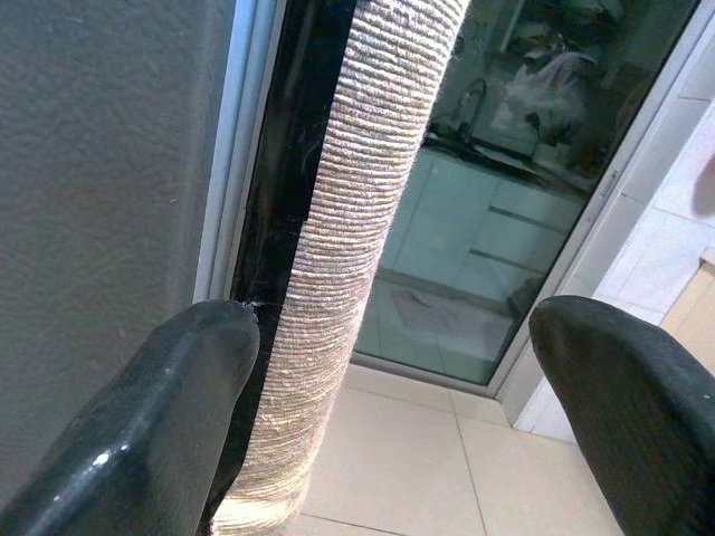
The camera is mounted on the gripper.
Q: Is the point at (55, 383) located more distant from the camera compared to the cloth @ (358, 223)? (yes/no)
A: Yes.
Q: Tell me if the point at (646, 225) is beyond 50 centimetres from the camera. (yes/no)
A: Yes.
